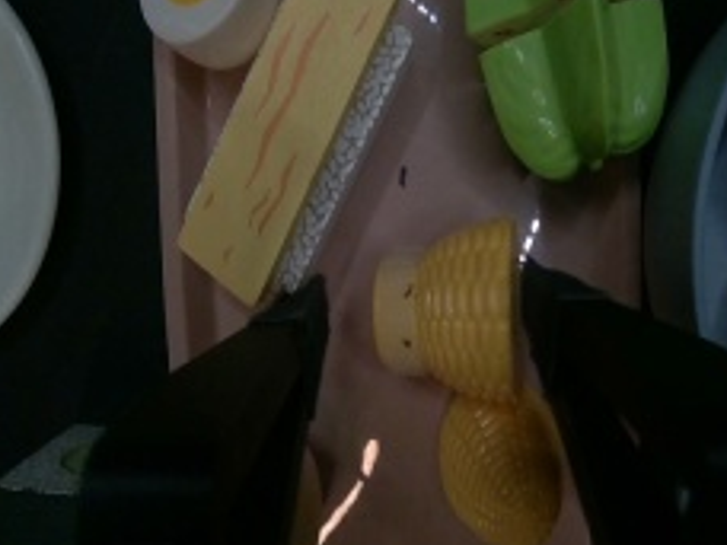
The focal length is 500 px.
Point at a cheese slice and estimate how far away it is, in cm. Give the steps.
Position in the image: (285, 113)
Edges: (241, 94), (334, 137)
Apparent span = √((334 − 241)² + (137 − 94)²) = 102 px
True span ≈ 2.8 cm
Distance = focal length × true span ÷ apparent span = 500 × 2.8 ÷ 102 = 13.7 cm
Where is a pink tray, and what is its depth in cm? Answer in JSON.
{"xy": [224, 320], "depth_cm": 17.6}
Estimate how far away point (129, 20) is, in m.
0.17
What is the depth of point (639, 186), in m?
0.17
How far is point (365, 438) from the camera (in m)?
0.18
